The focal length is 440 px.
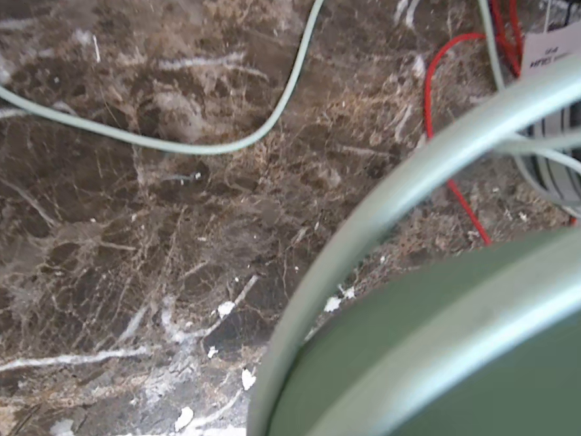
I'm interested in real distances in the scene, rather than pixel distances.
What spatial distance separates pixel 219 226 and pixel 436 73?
166mm

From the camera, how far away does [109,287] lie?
22.1cm

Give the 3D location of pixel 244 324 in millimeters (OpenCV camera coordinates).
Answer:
(-27, 56, 244)

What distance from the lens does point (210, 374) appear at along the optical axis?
0.779 ft

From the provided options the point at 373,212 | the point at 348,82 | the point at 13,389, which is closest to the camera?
the point at 373,212

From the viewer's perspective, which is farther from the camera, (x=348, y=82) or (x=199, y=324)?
(x=348, y=82)

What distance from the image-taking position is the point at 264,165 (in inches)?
9.81

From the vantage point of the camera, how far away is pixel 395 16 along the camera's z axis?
278mm

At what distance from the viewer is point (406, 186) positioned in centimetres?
6.9

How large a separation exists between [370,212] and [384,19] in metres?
0.237

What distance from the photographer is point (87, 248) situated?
0.716 ft

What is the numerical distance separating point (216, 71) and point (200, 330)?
0.133m

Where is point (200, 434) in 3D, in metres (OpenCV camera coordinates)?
(-0.050, 0.110, 0.236)

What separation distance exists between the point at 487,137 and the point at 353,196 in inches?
7.98

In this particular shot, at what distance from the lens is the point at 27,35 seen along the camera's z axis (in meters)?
0.210

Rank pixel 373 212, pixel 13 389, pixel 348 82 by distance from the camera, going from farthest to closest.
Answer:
pixel 348 82 → pixel 13 389 → pixel 373 212

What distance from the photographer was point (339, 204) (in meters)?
0.264

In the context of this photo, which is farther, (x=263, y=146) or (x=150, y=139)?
(x=263, y=146)

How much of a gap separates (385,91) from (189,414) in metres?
0.209

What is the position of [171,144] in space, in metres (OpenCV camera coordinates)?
(-0.065, -0.037, 0.231)

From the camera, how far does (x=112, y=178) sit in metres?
0.223

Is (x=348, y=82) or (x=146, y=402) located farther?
(x=348, y=82)

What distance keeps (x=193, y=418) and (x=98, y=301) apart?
78mm
